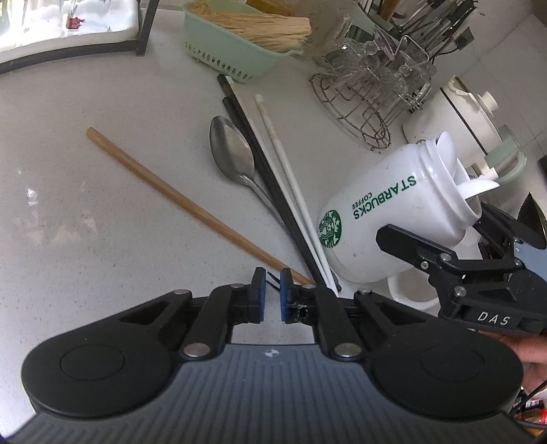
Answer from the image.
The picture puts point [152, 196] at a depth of 16.3 cm.
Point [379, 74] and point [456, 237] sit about 32.7 cm from each other.
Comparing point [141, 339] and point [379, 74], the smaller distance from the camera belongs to point [141, 339].
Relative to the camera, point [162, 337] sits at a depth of 6.5 cm.
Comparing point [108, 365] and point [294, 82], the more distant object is point [294, 82].
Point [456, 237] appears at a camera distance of 13.9 cm.
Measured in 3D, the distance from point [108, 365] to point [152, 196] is 13.4 cm.
